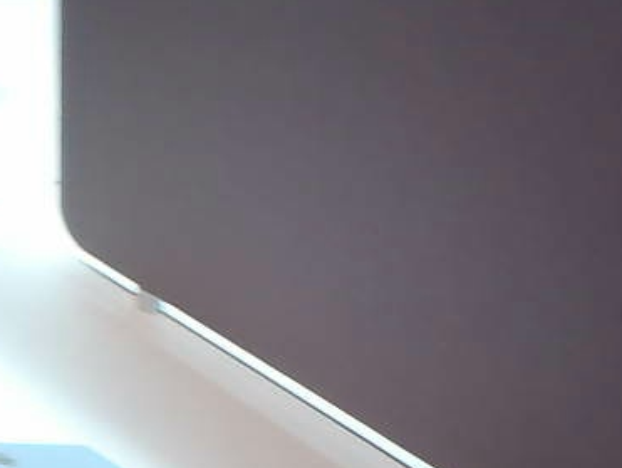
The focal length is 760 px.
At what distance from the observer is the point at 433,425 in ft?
1.591

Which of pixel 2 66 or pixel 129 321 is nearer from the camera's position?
pixel 129 321

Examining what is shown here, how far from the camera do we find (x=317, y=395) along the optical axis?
53.5 centimetres

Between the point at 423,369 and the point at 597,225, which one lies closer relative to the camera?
the point at 597,225

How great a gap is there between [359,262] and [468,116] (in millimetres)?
116

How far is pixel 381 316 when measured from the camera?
1.567ft

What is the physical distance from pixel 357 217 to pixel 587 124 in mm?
140

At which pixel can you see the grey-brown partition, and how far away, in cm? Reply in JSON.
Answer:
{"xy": [413, 158], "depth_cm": 42.7}

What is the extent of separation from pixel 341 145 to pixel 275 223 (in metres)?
0.077

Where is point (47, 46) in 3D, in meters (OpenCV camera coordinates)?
(-0.371, -0.265, 1.068)

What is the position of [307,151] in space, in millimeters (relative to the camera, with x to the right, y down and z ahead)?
(-2, -49, 463)

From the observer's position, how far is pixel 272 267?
513 mm

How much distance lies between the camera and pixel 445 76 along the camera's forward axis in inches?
15.76

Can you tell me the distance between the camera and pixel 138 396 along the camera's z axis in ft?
1.728

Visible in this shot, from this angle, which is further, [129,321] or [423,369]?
[129,321]

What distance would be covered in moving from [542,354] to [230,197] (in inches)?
8.63

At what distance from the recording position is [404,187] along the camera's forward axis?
0.435 metres

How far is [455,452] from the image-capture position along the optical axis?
48.3 cm
